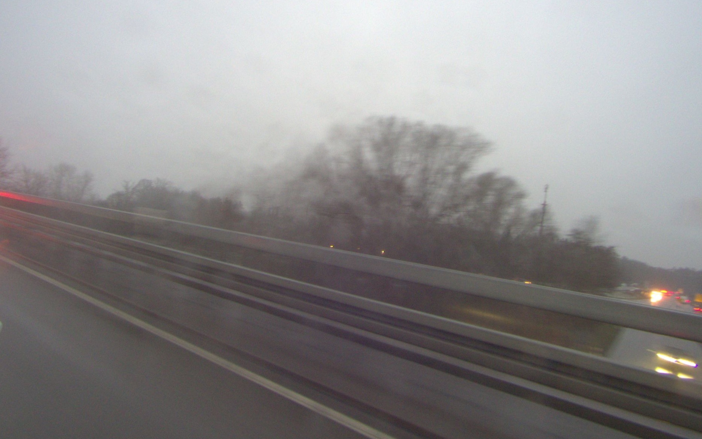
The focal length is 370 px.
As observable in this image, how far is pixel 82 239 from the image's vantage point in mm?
7127

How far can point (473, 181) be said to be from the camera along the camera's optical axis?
1412 inches

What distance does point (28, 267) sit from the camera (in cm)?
689

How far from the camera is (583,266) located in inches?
1781

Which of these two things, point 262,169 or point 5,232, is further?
point 262,169

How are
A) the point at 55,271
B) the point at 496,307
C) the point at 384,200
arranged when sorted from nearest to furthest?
the point at 496,307, the point at 55,271, the point at 384,200

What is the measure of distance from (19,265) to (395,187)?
56.4ft

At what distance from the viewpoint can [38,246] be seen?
30.2 ft

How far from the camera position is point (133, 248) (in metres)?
6.04

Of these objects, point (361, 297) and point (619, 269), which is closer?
point (361, 297)

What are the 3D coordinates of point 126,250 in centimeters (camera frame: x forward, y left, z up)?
(609, 369, -49)

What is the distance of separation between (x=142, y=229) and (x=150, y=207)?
377mm

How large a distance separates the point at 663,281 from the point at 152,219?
6.62 metres

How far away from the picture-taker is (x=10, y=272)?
21.3ft

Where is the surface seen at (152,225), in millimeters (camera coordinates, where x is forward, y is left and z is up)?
(6214, 3327, -91)

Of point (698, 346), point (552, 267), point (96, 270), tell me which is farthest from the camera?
point (552, 267)

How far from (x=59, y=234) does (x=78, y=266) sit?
1.14m

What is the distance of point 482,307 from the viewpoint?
14.2 ft

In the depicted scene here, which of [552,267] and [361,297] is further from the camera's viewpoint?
[552,267]

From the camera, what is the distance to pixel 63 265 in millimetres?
6847

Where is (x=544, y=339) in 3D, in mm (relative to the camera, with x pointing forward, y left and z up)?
(32793, -17213, -10243)

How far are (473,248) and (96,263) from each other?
28137 mm

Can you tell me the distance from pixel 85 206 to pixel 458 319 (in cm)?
2168
